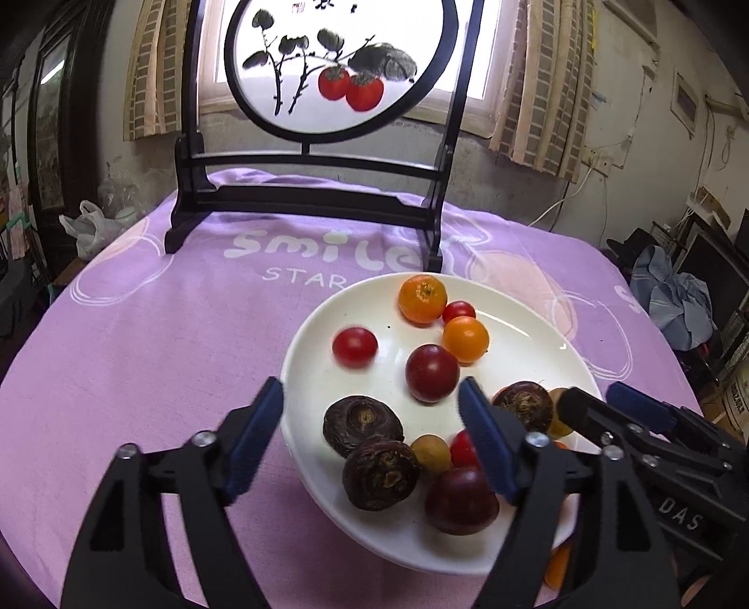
<question>Does the red tomato at <355, 345> fit in 20 millimetres of space side to side? Write 1 for yes and 0 for no.</question>
<answer>0</answer>
<question>What is the distance between the camera and the purple cloth?</question>
<answer>Relative to the camera, the purple cloth sits at a depth of 198 millimetres.</answer>
<question>The red tomato at <355, 345> and the yellow-green fruit at <430, 449>: which is further from the camera?</question>
<answer>Given the red tomato at <355, 345> and the yellow-green fruit at <430, 449>, the farther one from the lens is the red tomato.</answer>
